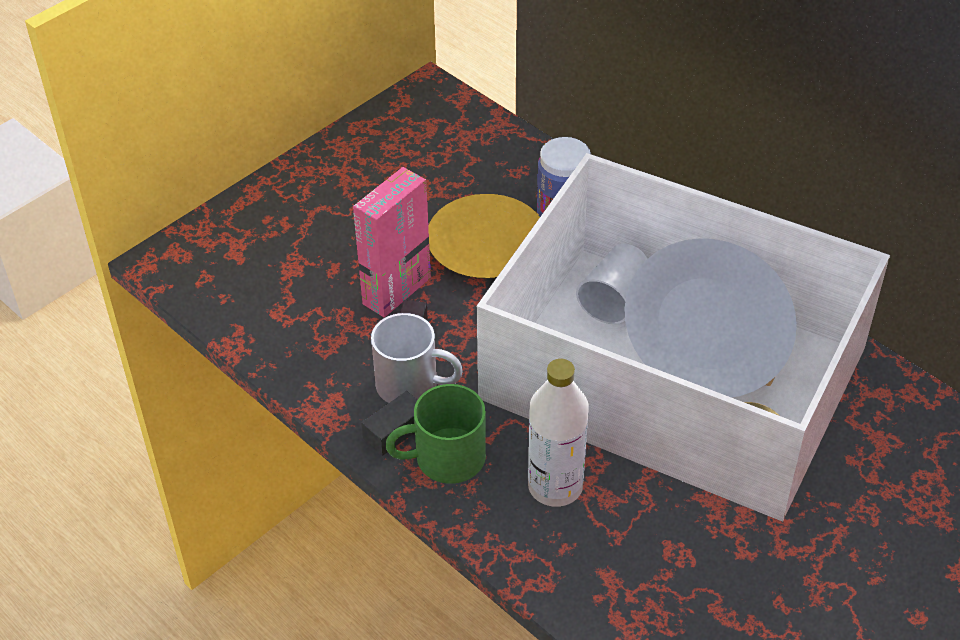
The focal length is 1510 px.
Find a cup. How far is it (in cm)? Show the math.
Position in the image: (610, 284)
Edge pixels: (595, 318), (622, 244)
Span in the image = sqrt((622 - 595)^2 + (318 - 244)^2) = 79 px
Physical span ≈ 10.2 cm
Depth = focal length * physical span / span in the image = 1510 * 10.2 / 79 = 195.0 cm
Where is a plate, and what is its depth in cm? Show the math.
Position in the image: (711, 316)
Edge pixels: (631, 282), (793, 344)
Span in the image = sqrt((793 - 631)^2 + (344 - 282)^2) = 173 px
Physical span ≈ 20.8 cm
Depth = focal length * physical span / span in the image = 1510 * 20.8 / 173 = 181.5 cm
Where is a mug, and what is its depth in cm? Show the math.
Position in the image: (446, 420)
Edge pixels: (423, 472), (470, 389)
Span in the image = sqrt((470 - 423)^2 + (472 - 389)^2) = 95 px
Physical span ≈ 11.4 cm
Depth = focal length * physical span / span in the image = 1510 * 11.4 / 95 = 181.2 cm
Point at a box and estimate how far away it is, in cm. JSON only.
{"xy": [393, 241], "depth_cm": 189.8}
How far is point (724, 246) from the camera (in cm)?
186.2
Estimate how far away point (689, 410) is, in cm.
169.7
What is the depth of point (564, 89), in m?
2.485
